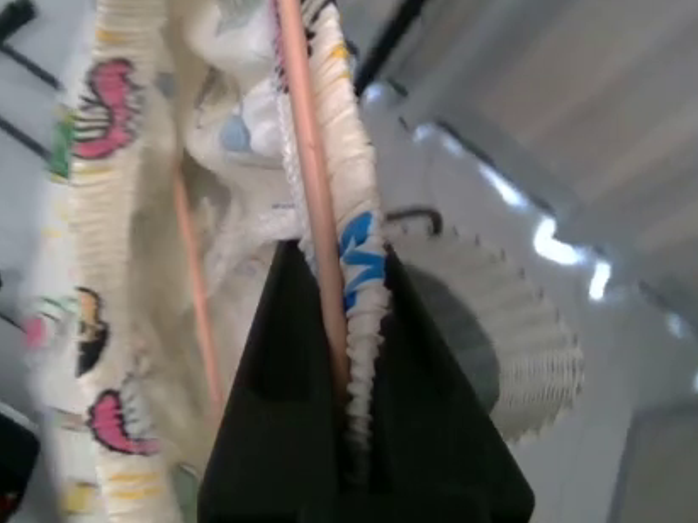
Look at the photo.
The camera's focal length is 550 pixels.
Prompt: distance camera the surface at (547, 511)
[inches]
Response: 49.7 inches

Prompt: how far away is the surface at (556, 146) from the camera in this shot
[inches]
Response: 53.1 inches

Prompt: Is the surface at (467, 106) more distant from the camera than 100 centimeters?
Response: yes

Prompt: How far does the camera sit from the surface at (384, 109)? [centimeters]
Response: 142.8 centimeters

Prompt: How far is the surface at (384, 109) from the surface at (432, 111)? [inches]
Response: 5.0 inches

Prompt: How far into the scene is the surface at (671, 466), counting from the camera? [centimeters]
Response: 129.4 centimeters

